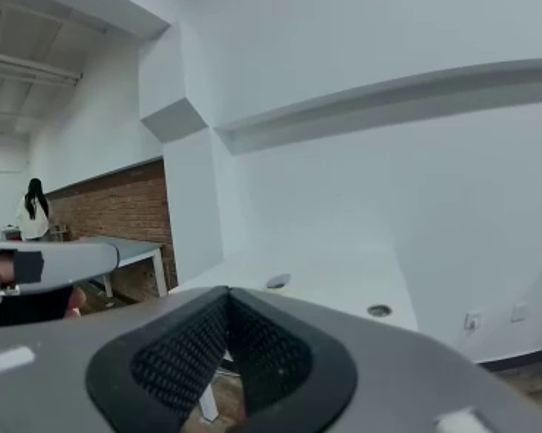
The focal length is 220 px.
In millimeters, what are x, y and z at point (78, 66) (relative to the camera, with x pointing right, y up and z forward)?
(-2591, 2018, 1864)

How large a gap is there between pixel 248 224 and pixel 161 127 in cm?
77.6

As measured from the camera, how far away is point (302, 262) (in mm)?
1051

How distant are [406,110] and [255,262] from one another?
994 mm

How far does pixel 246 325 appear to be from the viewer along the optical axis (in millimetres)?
97

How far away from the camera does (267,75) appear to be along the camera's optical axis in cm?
92.6

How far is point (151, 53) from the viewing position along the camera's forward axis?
0.982m

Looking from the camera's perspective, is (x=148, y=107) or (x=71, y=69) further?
(x=71, y=69)

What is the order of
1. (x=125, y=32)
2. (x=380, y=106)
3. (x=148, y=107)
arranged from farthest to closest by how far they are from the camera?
(x=125, y=32)
(x=148, y=107)
(x=380, y=106)

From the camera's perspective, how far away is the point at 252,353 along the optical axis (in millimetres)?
94

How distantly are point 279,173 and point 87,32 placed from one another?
287.0 cm

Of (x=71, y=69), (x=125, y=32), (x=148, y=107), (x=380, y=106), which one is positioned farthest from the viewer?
(x=71, y=69)

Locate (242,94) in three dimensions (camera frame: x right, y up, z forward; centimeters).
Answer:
(-12.8, 61.1, 99.3)

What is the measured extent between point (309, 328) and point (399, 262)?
110.9 centimetres

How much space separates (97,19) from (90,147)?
1501mm

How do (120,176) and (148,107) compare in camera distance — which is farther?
(120,176)

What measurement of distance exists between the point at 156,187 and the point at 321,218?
1291 millimetres

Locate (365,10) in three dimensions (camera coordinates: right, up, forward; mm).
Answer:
(458, 853, 700)

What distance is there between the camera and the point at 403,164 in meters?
0.928

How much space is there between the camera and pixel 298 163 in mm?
1118

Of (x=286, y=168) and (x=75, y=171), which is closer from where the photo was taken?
(x=286, y=168)

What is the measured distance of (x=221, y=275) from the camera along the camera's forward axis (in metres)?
0.950

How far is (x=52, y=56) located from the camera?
5.005ft
